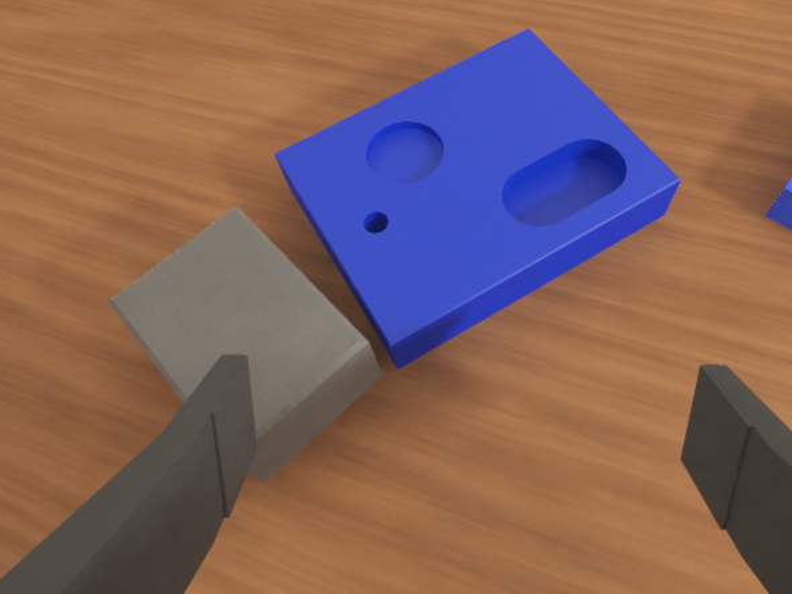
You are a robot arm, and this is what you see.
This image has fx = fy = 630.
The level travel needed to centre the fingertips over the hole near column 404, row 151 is 91 millimetres.
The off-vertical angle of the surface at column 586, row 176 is 90°.
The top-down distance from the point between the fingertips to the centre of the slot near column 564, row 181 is 81 millimetres.
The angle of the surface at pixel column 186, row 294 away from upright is 90°.
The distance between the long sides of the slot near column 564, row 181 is 22 millimetres.
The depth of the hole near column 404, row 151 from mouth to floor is 3 millimetres.
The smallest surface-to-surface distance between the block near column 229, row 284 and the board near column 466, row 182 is 5 millimetres.
